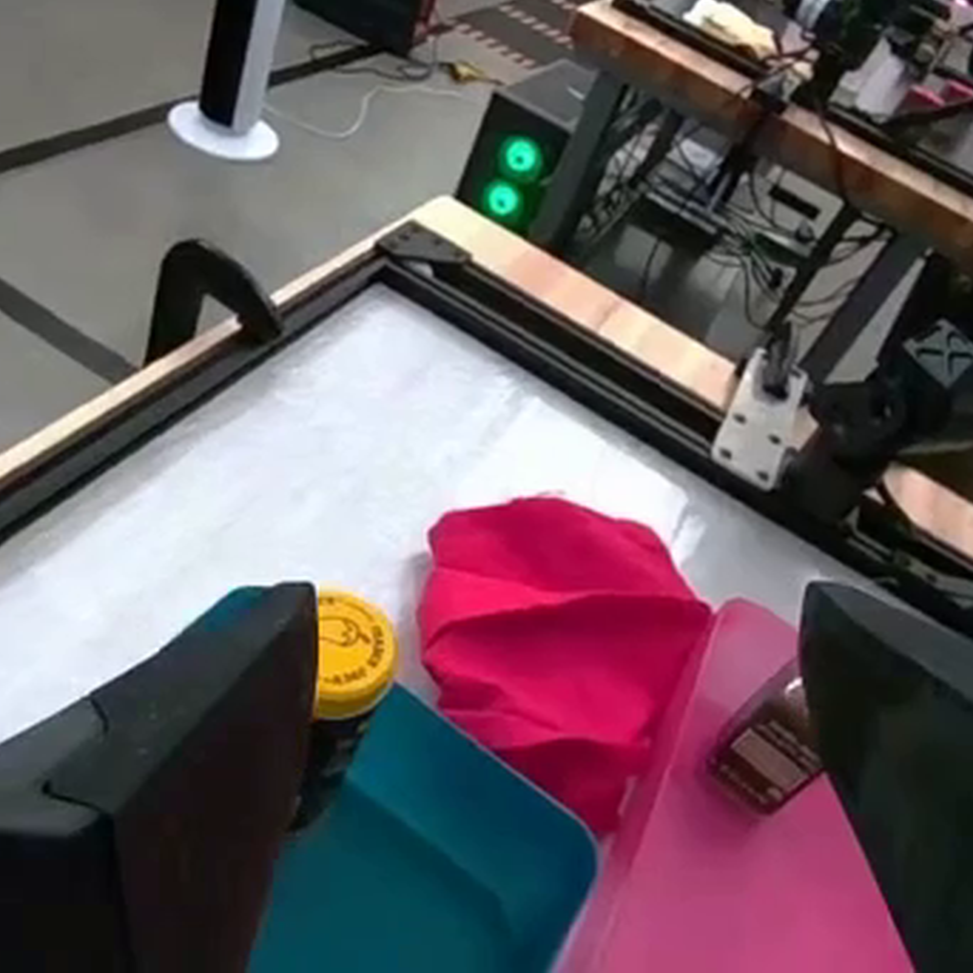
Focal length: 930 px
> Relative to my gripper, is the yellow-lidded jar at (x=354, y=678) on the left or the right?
left
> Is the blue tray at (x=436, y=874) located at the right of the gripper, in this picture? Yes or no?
no
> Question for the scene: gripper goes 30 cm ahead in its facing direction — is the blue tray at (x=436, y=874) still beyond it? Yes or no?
no
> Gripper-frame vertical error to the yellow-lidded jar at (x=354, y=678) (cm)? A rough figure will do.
down by 12 cm
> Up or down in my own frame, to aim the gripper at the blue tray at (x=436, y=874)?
down
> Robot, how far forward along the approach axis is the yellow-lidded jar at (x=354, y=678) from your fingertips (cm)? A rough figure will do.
approx. 18 cm
